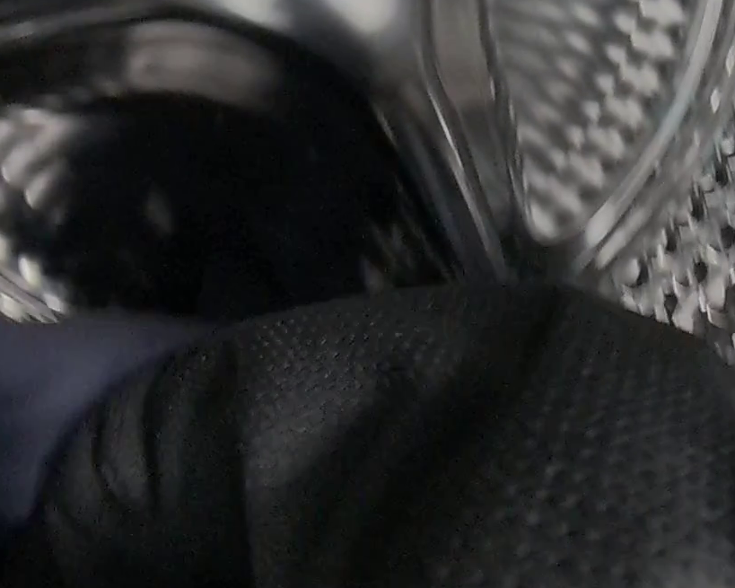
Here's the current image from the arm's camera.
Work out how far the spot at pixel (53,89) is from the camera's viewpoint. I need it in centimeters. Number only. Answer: 19
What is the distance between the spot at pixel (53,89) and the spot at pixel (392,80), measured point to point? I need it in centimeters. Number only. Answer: 15
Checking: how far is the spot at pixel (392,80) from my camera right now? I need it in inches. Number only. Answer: 8
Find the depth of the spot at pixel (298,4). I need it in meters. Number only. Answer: 0.17
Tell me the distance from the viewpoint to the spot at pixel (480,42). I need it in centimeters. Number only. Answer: 19
